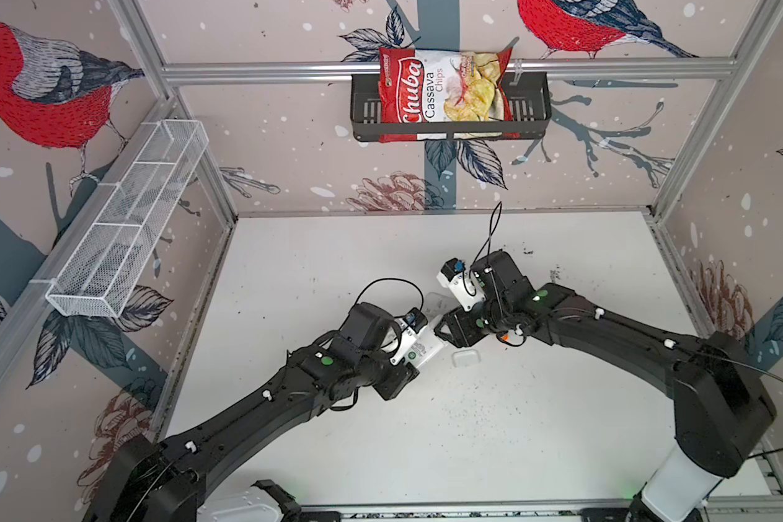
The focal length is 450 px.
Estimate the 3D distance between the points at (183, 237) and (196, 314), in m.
0.189
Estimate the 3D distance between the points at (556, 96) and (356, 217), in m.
0.603
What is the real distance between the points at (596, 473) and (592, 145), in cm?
75.0
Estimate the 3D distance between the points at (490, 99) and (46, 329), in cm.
83.9
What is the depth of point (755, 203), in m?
0.916
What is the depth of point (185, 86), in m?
0.993
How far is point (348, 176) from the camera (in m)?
1.199
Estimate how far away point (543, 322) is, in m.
0.618
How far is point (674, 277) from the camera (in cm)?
111.7
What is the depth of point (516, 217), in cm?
125.8
